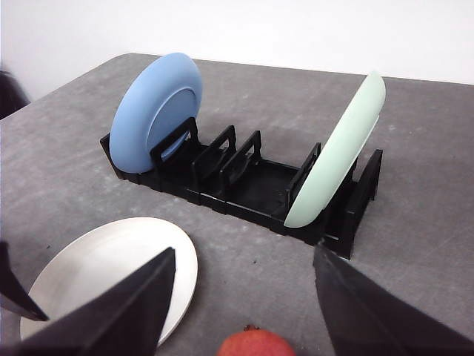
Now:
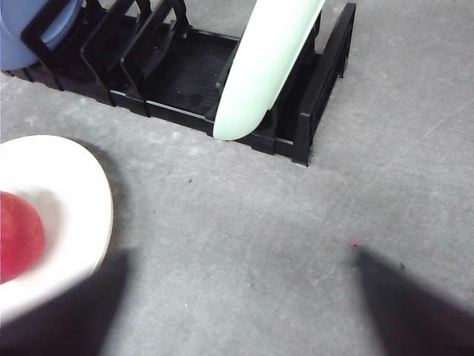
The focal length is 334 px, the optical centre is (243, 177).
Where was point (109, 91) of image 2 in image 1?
[200, 193]
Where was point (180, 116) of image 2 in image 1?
[250, 215]
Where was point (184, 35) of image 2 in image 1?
[256, 163]
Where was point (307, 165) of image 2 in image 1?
[349, 258]
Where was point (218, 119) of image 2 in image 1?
[294, 205]
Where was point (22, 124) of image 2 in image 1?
[127, 211]
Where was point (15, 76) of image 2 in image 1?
[127, 180]
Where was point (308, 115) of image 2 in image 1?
[353, 213]
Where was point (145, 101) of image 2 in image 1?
[226, 202]
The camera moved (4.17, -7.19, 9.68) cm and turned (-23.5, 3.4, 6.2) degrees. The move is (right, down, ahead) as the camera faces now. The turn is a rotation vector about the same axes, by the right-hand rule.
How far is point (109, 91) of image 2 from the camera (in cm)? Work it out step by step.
In image 1: (200, 193)
Lens distortion: small
With the camera's turn undone = (200, 193) rotated by (23.5, -3.4, -6.2) degrees = (170, 56)
Shift in x = 170 - 109 = 61 px
Pixels from centre = 170 - 243 = -73 px
Depth = (focal length * move right - pixels from centre * move ahead) / shift = (334 * 4.17 - (-73) * 9.68) / 61 = (1392.78 - (-706.64)) / 61 = 2099.42 / 61 = 34.4 cm
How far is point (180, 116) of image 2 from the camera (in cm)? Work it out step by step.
In image 1: (250, 215)
Lens distortion: small
With the camera's turn undone = (250, 215) rotated by (23.5, -3.4, -6.2) degrees = (226, 75)
Shift in x = 226 - 180 = 46 px
Pixels from centre = 226 - 243 = -17 px
Depth = (focal length * move right - pixels from centre * move ahead) / shift = (334 * 4.17 - (-17) * 9.68) / 46 = (1392.78 - (-164.56)) / 46 = 1557.34 / 46 = 33.9 cm
